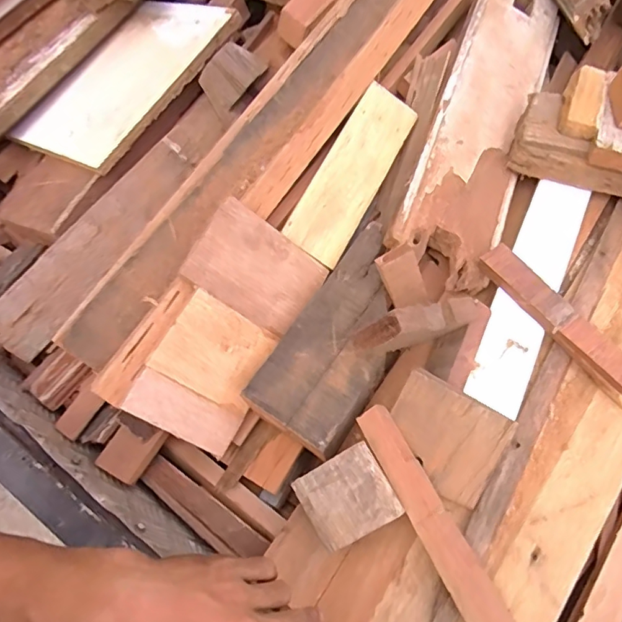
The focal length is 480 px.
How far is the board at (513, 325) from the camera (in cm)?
55.4
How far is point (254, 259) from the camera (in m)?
0.53
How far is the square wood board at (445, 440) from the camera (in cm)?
46.8
